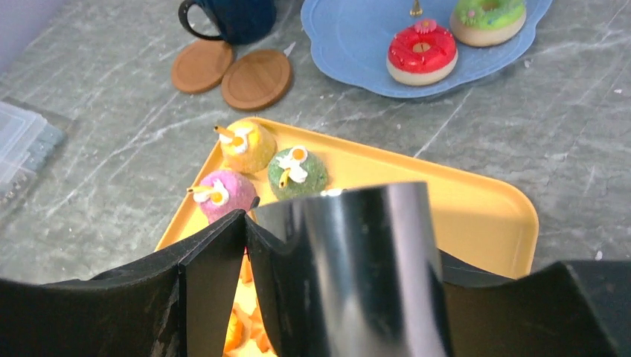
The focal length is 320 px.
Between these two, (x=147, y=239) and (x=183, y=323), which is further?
(x=147, y=239)

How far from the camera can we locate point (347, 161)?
0.32 m

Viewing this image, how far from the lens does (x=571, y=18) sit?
1.065 ft

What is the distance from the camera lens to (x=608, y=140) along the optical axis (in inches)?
10.58

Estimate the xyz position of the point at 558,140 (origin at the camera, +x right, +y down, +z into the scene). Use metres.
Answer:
(0.206, -0.031, 0.278)

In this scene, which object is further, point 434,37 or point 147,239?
point 147,239

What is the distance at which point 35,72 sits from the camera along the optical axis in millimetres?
523

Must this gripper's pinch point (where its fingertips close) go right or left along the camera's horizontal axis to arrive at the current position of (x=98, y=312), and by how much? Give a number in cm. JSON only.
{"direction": "left", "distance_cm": 3.0}

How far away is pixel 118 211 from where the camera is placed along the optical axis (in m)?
0.36

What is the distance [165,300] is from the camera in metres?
0.07

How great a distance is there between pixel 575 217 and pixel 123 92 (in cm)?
53.6

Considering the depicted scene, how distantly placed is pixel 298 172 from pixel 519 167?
19.2 centimetres

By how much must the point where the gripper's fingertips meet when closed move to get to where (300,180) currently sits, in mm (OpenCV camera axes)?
(-12, -16, 134)

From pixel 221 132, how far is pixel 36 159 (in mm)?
288

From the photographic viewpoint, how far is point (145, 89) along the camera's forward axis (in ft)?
1.44

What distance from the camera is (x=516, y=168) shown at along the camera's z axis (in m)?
0.28

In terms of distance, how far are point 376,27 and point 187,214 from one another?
0.30m

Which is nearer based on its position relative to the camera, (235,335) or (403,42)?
(235,335)

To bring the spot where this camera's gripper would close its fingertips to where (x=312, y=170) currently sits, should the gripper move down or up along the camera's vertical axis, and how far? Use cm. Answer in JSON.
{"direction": "up", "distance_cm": 2.4}

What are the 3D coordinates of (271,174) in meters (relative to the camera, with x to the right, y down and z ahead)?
(-0.046, -0.002, 0.298)

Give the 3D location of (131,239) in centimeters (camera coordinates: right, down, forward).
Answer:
(-20.4, 6.7, 34.4)

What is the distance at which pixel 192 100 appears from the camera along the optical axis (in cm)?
40.8

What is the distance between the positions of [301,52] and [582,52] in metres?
0.29

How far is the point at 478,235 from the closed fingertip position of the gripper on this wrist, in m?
0.17

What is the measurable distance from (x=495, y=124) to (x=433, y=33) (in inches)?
4.18

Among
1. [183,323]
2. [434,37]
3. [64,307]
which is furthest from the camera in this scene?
[434,37]

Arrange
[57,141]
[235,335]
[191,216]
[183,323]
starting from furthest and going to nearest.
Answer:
1. [57,141]
2. [191,216]
3. [235,335]
4. [183,323]
